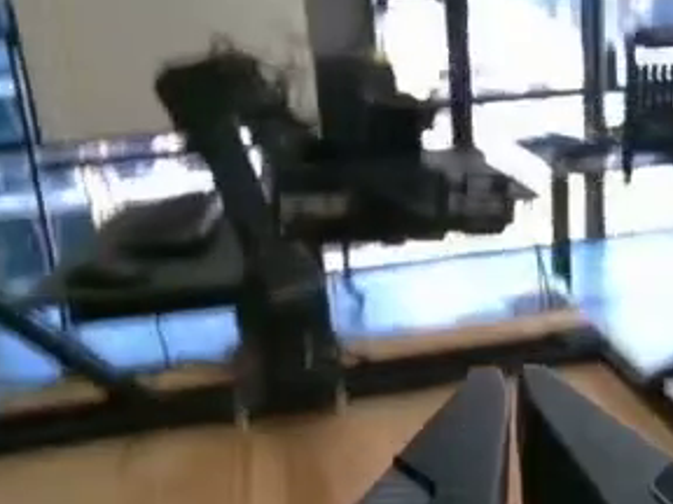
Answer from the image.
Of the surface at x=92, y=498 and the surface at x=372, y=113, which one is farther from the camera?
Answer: surface at x=92, y=498
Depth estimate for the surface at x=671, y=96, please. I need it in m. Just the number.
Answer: 2.423
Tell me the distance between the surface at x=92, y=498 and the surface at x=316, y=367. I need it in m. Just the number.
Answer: 0.256
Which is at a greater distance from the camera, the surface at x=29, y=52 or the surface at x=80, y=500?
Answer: surface at x=29, y=52
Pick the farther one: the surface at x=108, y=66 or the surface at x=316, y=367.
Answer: surface at x=108, y=66
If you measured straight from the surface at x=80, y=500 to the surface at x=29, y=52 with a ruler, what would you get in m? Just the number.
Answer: 2.865
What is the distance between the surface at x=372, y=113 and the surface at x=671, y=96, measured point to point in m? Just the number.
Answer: 2.189
